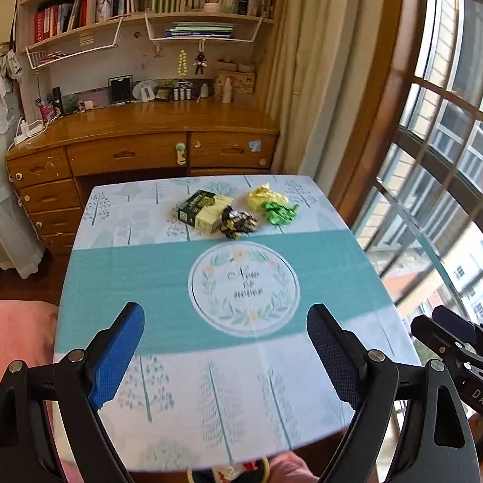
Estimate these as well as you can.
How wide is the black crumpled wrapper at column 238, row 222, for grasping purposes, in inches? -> 2.9 inches.
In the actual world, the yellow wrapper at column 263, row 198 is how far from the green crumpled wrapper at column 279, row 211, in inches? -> 2.0 inches.
